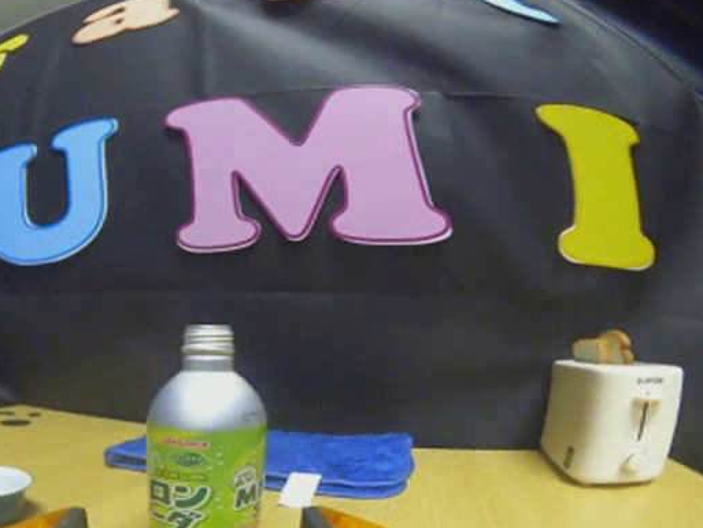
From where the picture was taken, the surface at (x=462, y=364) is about 530 millimetres away.
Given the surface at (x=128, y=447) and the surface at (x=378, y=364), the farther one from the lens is the surface at (x=378, y=364).
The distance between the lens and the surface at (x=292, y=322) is 530 millimetres.
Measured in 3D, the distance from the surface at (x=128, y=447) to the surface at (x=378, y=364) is 331 millimetres.
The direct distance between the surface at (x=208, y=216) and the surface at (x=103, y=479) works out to 392 millimetres.
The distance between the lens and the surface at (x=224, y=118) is 538 millimetres.
